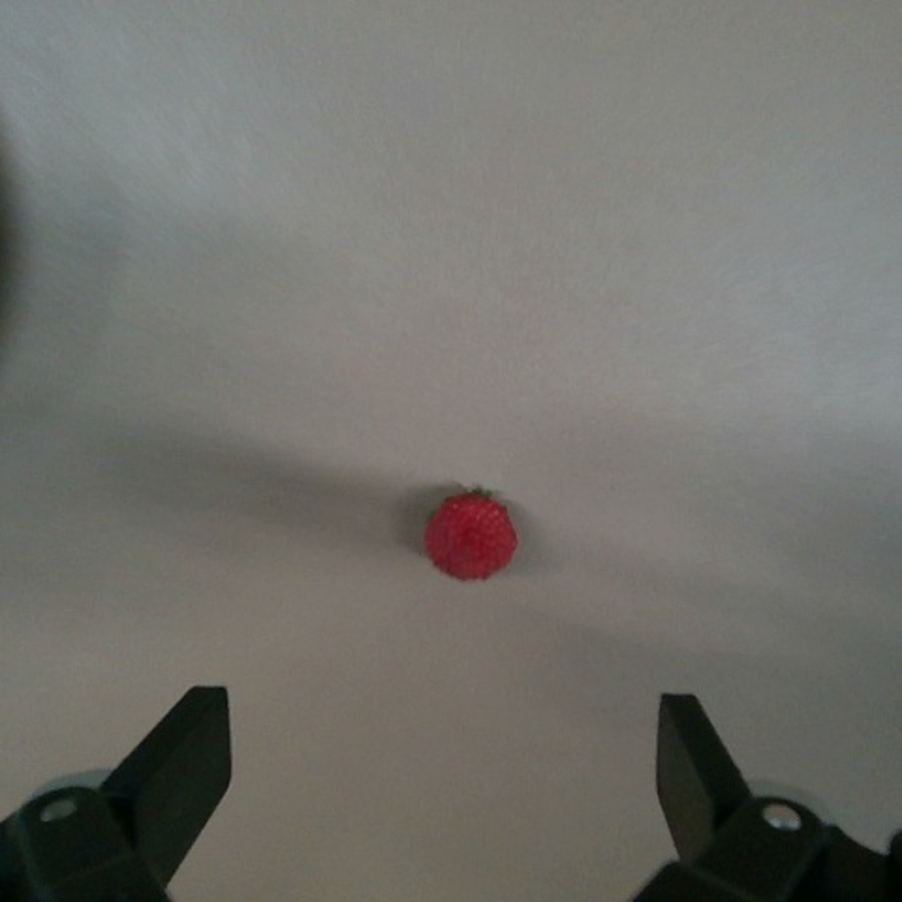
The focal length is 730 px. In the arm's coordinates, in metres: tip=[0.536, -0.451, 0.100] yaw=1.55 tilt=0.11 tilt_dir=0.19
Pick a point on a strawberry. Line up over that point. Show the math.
Strawberry: pixel (470, 530)
Where the gripper would land: (455, 583)
Error right in the picture ≈ 0.007 m
Error up in the picture ≈ 0.020 m
Picture right, in the arm's axes = (cos(yaw), sin(yaw)) = (cos(1.55), sin(1.55)) = (0.021, 1.000)
Picture up, in the arm's axes = (-sin(yaw), cos(yaw)) = (-1.000, 0.021)
Move = error right · picture right + error up · picture up = 0.007 · (0.021, 1.000) + 0.020 · (-1.000, 0.021) = (-0.020, 0.007) m
Goal = tip + move = (0.536, -0.451) + (-0.020, 0.007) = (0.516, -0.444) m
Distance to move = √((-0.020)² + 0.007²) = 0.021 m
Lined up before the move (within 0.02 m)? 0.021 ≥ 0.02, so no
